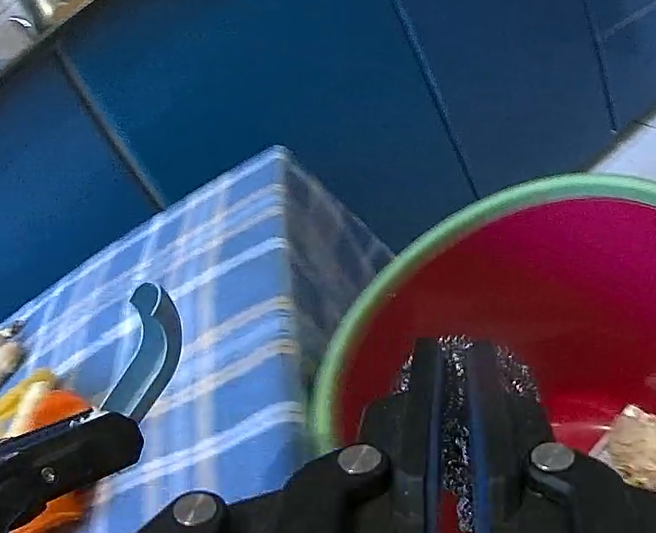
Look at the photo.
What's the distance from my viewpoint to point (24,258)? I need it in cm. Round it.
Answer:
around 73 centimetres
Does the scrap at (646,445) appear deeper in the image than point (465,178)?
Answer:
no
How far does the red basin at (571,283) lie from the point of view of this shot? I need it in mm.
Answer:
around 333 millimetres
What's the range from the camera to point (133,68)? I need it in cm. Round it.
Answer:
around 67 centimetres
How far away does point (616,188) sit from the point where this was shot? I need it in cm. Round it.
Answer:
around 28 centimetres
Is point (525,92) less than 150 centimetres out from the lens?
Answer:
yes
